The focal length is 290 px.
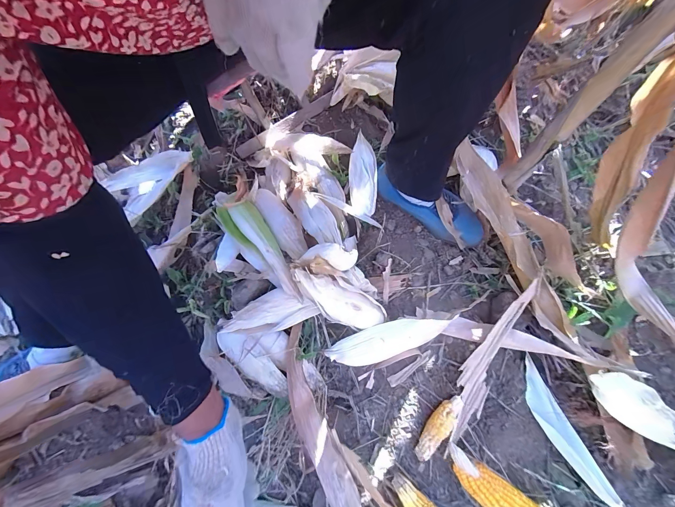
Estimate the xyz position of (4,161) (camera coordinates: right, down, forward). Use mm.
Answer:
(-203, -56, 175)

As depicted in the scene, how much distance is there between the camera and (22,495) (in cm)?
27.4

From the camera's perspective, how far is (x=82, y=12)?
188 millimetres

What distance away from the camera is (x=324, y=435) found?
393 millimetres

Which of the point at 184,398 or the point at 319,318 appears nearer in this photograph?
the point at 184,398

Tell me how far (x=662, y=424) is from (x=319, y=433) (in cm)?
50.8

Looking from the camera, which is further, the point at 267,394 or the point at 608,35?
the point at 608,35

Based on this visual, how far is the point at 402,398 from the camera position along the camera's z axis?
1.652 feet

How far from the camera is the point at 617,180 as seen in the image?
16.29 inches

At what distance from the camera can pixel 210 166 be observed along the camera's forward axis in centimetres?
62.5

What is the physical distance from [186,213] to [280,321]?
13.36 inches

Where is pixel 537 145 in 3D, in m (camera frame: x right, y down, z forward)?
(0.296, -0.161, 0.426)

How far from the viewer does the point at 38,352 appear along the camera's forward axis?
46.3 cm

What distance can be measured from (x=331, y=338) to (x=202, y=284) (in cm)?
28.2

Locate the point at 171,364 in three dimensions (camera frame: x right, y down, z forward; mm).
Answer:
(-169, 112, 291)

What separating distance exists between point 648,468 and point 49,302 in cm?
87.2

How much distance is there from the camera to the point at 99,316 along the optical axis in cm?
25.8

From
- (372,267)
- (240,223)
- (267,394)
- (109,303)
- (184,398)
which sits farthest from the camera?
(372,267)

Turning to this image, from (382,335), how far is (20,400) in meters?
0.568

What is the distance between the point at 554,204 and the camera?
1.967 ft

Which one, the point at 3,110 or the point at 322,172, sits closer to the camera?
the point at 3,110

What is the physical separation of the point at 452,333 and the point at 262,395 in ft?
1.133

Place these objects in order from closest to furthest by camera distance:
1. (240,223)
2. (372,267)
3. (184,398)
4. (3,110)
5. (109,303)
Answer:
(3,110) → (109,303) → (184,398) → (240,223) → (372,267)
